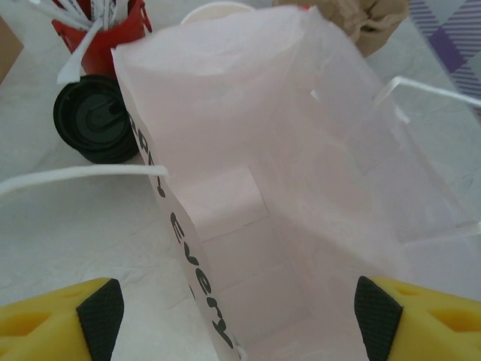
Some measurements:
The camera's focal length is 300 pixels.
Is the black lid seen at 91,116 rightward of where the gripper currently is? No
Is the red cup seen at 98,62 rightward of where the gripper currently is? No
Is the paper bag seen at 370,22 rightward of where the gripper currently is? Yes
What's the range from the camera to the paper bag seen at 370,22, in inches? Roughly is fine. The depth is 15in.
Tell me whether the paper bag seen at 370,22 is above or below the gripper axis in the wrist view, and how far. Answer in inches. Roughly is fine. Shift 4in up to line up.
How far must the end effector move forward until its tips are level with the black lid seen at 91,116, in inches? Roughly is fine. Looks like 11in.
